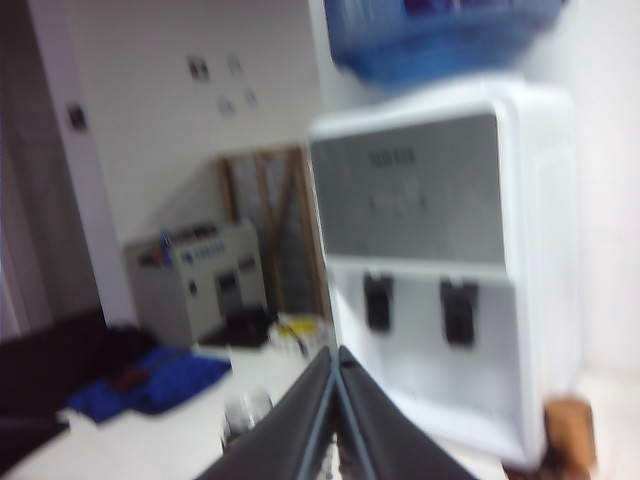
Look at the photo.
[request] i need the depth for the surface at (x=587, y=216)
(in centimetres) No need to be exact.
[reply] Estimated at 62 cm.
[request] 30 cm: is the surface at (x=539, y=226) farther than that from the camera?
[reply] yes
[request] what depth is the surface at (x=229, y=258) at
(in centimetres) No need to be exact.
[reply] Somewhere near 223 cm.
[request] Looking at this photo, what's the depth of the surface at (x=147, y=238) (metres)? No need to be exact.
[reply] It's 2.31 m away.
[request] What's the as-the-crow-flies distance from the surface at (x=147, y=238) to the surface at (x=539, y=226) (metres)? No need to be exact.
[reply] Around 2.15 m.
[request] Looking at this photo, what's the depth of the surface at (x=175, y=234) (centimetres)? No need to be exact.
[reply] 234 cm.
